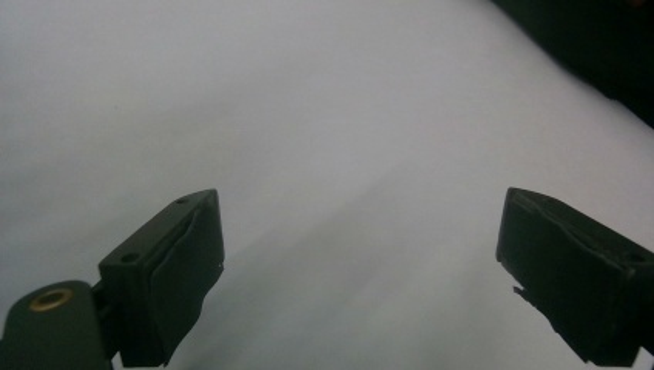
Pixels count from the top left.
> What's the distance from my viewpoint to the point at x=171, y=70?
Approximately 16.2 centimeters
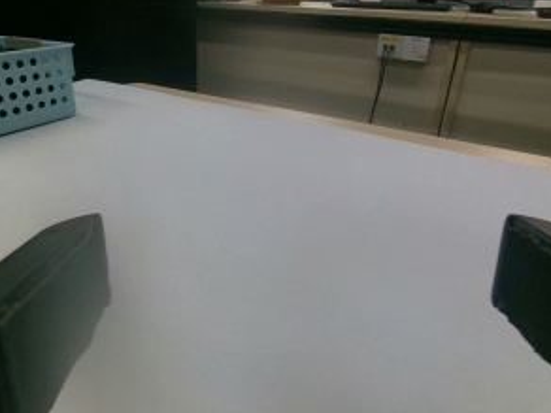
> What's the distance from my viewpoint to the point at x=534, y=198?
Approximately 34.0 centimeters
